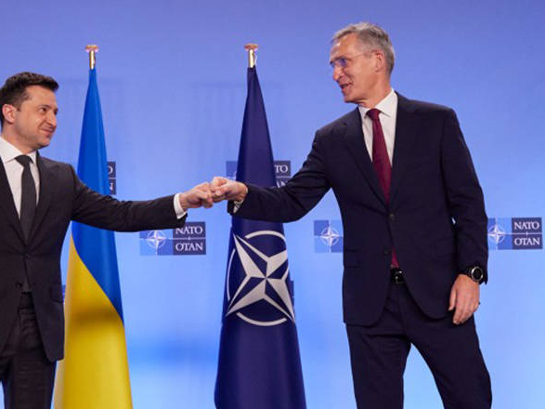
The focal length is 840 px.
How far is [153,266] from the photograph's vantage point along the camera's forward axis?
175 inches

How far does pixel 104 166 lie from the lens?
13.1 ft

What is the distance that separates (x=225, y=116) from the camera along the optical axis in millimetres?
4559

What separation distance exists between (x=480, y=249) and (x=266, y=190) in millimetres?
820

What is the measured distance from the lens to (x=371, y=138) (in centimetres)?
295

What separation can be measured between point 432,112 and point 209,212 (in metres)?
1.89

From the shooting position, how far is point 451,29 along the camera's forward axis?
4.90m

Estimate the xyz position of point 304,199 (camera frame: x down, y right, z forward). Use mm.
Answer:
(-19, 120, 3212)

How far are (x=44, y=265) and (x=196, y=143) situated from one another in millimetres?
1829

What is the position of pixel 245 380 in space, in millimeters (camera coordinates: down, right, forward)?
(833, -129, 3998)

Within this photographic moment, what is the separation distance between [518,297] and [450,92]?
3.94ft

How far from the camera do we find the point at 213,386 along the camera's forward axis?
4516 millimetres

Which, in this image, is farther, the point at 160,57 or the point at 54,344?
the point at 160,57

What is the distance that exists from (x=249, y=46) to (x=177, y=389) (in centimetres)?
183

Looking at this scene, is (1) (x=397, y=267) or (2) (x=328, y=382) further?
(2) (x=328, y=382)

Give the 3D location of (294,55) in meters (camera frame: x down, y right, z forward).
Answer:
(-0.82, 0.12, 4.70)

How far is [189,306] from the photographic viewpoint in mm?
4475

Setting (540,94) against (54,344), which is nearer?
(54,344)

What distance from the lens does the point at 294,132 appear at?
4.65 meters

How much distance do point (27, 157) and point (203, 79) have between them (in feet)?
5.90

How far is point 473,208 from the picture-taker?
9.15ft
